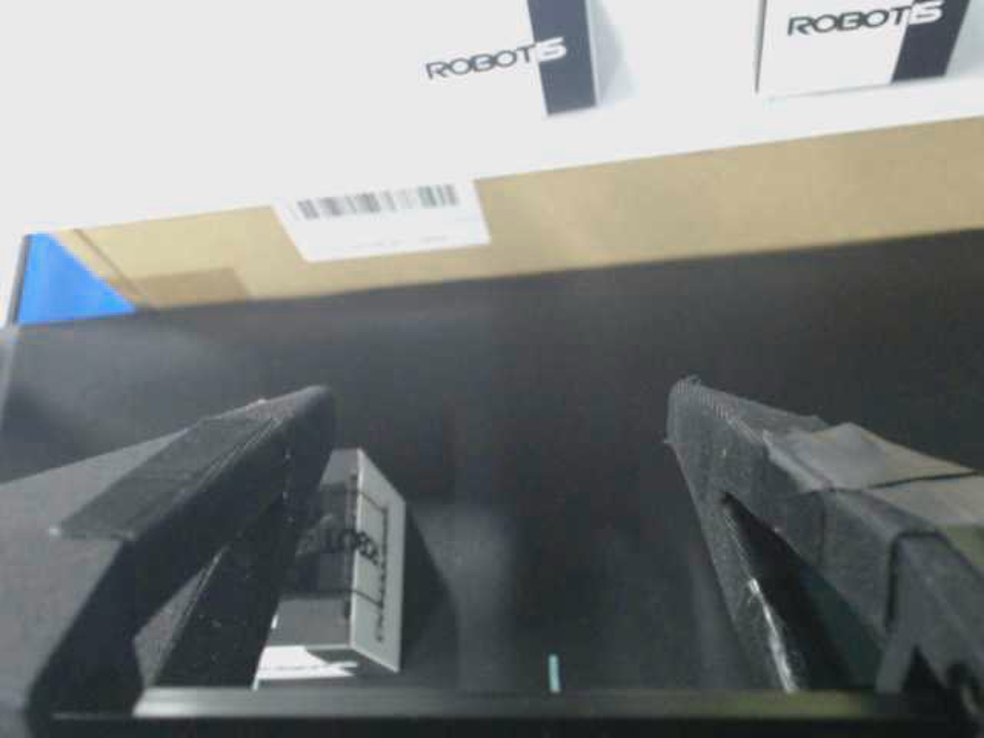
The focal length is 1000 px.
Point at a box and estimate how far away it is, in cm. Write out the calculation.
Location: (821, 45)
Edges: (761, 48), (954, 48)
Size in the image = 954 - 761 = 193 px
Physical size ~ 4.8 cm
Depth = focal length * physical size / size in the image = 1000 * 4.8 / 193 = 24.9 cm
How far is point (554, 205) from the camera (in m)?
0.34
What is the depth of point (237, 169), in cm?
28.6
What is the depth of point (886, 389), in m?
0.34
